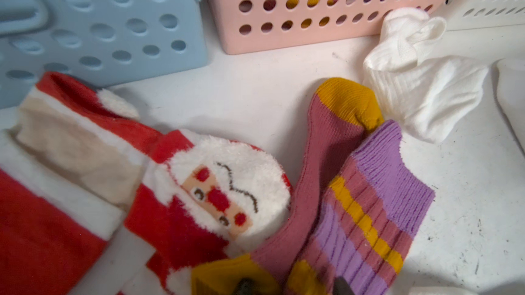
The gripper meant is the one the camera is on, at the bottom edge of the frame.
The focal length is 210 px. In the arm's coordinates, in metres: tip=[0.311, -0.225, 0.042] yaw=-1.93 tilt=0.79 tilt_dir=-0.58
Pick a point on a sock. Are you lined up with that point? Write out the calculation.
Sock: at (426, 93)
Spot straight below the gripper: (290, 286)
Offset right in the image ≈ 0.091 m
Offset up in the image ≈ 0.106 m
Image right, in the arm's axes = (cos(yaw), sin(yaw)) = (cos(-1.93), sin(-1.93)) = (-0.352, -0.936)
Image up, in the arm's axes = (-sin(yaw), cos(yaw)) = (0.936, -0.352)
Move = offset right × image right + offset up × image up = 0.091 × (-0.352, -0.936) + 0.106 × (0.936, -0.352) = (0.067, -0.122) m
New position = tip + move = (0.311, -0.225) + (0.067, -0.122) = (0.378, -0.347) m
Distance to move = √(0.067² + (-0.122)²) = 0.139 m
Lined up (within 0.02 m)? 0.139 ≥ 0.02, so no
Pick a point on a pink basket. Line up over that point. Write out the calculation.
Pink basket: at (260, 21)
Spot straight below the gripper: (290, 286)
Offset right in the image ≈ -0.020 m
Offset up in the image ≈ 0.145 m
Image right, in the arm's axes = (cos(yaw), sin(yaw)) = (cos(-1.93), sin(-1.93)) = (-0.352, -0.936)
Image up, in the arm's axes = (-sin(yaw), cos(yaw)) = (0.936, -0.352)
Move = offset right × image right + offset up × image up = -0.020 × (-0.352, -0.936) + 0.145 × (0.936, -0.352) = (0.143, -0.032) m
New position = tip + move = (0.311, -0.225) + (0.143, -0.032) = (0.454, -0.257) m
Distance to move = √(0.143² + (-0.032)²) = 0.147 m
Lined up before the move (within 0.02 m)? 0.147 ≥ 0.02, so no
